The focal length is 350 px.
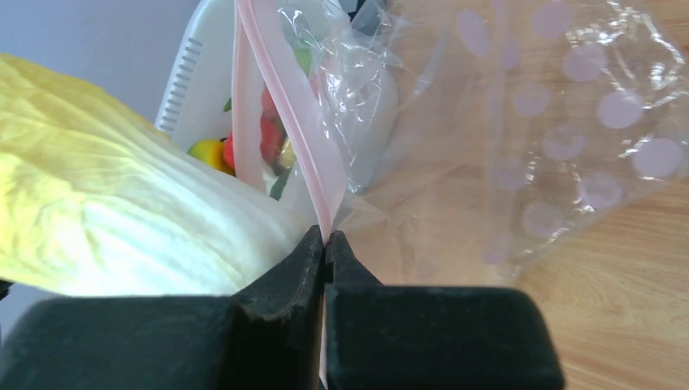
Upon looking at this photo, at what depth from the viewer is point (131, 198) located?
14.4cm

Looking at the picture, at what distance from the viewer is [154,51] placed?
0.677 metres

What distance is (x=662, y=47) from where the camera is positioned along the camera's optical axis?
26.7 cm

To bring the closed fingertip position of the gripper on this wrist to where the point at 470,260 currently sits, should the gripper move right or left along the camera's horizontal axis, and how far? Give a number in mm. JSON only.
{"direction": "right", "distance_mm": 132}

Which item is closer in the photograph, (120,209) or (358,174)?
(120,209)

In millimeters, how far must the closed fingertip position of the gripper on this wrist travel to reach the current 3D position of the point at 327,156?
34

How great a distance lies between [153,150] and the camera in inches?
6.22

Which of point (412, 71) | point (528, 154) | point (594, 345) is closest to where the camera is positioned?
point (594, 345)

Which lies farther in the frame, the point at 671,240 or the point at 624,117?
the point at 624,117

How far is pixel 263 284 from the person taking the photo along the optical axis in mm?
87

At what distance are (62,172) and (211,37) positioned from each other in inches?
13.95

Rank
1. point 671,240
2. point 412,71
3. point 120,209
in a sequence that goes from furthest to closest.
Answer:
1. point 412,71
2. point 671,240
3. point 120,209

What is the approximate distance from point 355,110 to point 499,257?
0.208 meters

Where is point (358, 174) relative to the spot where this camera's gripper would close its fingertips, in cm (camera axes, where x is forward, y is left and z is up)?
(24.1, -2.6, 3.9)

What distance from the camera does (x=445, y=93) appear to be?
369mm

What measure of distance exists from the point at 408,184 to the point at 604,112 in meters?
0.184

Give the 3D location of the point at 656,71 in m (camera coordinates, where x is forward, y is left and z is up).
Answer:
(0.268, -0.244, 0.094)

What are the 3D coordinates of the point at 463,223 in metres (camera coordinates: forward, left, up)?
(0.347, -0.122, -0.031)

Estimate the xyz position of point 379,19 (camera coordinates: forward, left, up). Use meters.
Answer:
(0.408, -0.046, 0.204)

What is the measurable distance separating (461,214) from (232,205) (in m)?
0.263

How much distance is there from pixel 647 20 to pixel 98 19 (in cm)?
76.3

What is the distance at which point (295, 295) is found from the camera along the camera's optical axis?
0.262ft

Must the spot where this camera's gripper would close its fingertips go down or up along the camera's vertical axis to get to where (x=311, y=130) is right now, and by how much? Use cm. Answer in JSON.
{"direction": "up", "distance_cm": 4.4}

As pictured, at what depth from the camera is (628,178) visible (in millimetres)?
271

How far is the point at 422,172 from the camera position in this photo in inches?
14.82

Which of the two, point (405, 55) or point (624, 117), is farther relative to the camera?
point (405, 55)

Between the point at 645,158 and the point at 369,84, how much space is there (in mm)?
252
